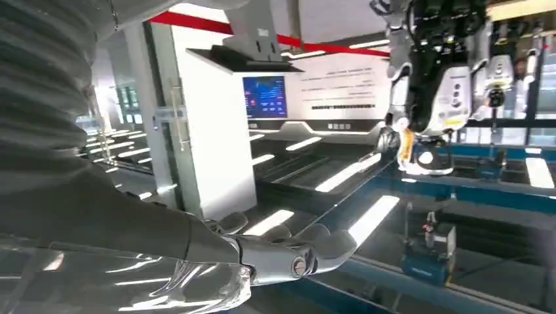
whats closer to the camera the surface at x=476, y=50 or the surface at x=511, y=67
surface at x=476, y=50
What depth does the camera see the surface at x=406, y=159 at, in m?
1.82
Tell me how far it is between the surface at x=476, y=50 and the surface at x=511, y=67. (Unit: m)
2.44
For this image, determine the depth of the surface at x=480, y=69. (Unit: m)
1.68
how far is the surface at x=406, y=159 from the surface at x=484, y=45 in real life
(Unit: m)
0.79
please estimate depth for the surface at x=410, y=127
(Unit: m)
1.69
